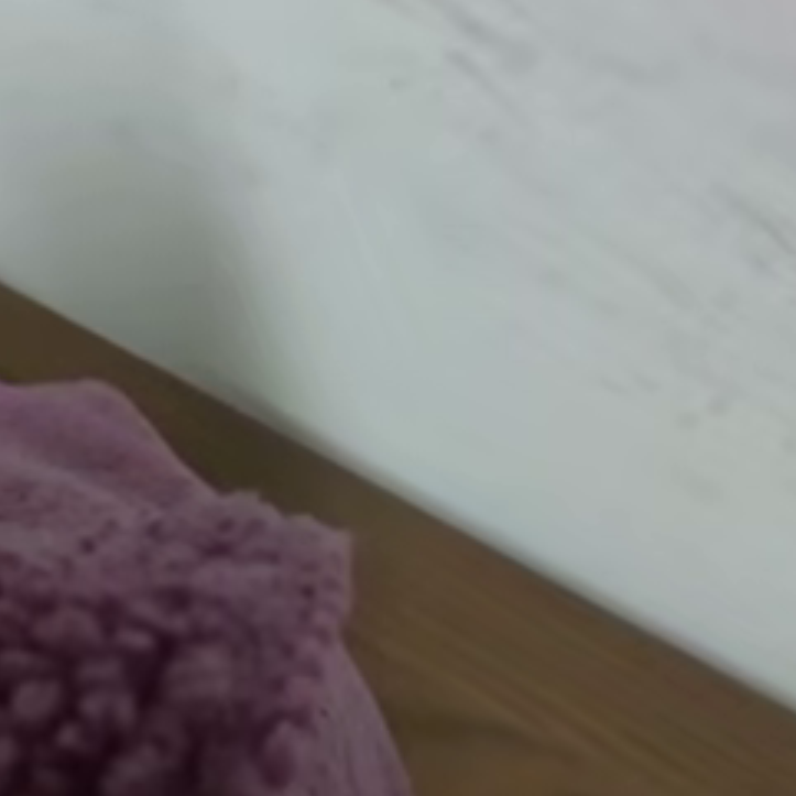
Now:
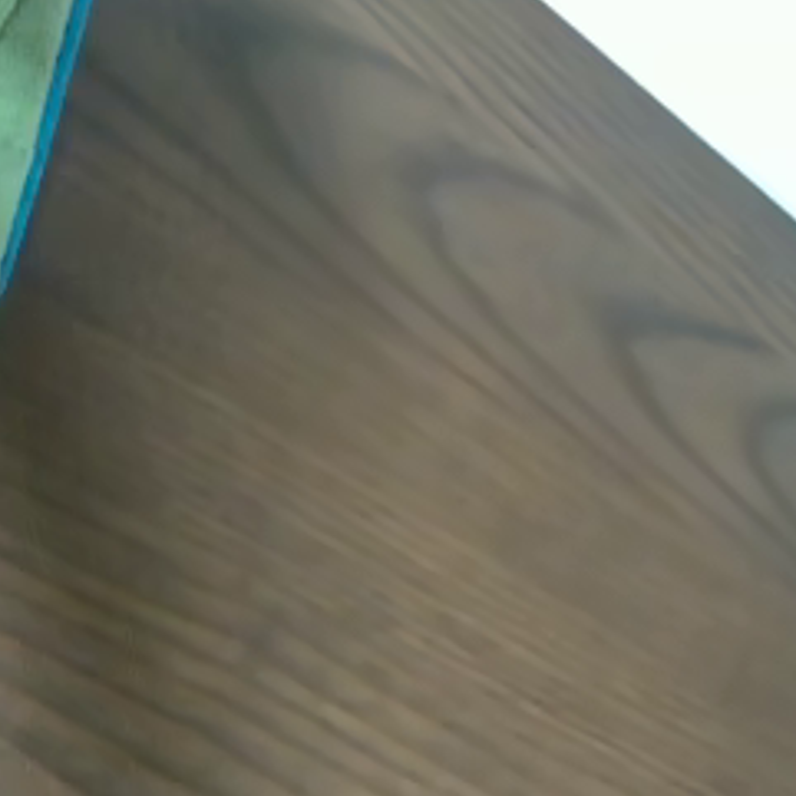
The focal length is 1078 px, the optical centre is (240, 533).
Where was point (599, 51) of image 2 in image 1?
[709, 668]
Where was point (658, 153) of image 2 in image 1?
[794, 763]
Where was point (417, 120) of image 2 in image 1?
[538, 783]
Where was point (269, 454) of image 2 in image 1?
out of view
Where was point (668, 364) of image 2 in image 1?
out of view
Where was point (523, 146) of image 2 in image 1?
[652, 787]
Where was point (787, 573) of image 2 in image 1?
out of view
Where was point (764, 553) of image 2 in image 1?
out of view
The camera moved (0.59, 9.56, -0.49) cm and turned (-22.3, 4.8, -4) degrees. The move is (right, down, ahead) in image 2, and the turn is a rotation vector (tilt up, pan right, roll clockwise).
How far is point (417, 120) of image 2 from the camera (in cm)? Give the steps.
Same point in image 1: (538, 783)
Lens distortion: small
With the camera's turn undone = (538, 783) rotated by (22.3, -4.8, 4) degrees = (435, 373)
Parallax in y = 373 − 120 = 253 px
Pixels from centre = 373 − 533 = -160 px
Depth = (focal length × move down − pixels from centre × move ahead) / parallax = (1078 × 9.56 − (-160) × (-0.49)) / 253 = (10305.68 − 78.4) / 253 = 10227.28 / 253 = 40.4 cm
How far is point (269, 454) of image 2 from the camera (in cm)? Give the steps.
Same point in image 1: out of view, so can't triangulate
Depth ≈ 36.3 cm
